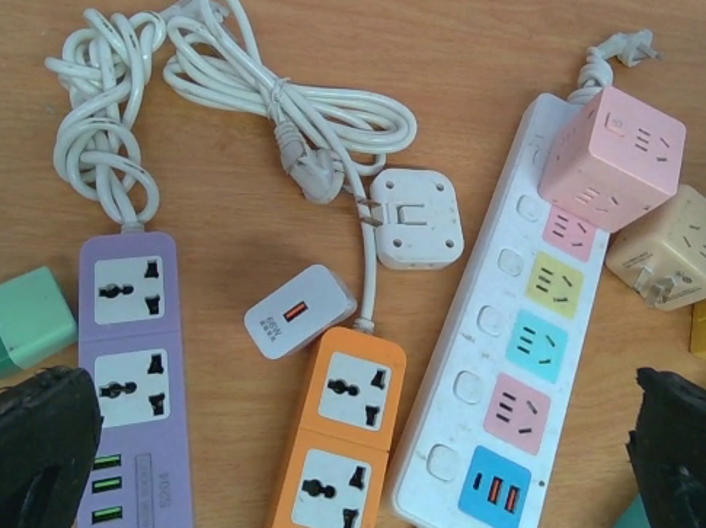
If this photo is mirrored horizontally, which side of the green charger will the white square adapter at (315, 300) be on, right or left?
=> Left
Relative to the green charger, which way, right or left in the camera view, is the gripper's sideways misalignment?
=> Right
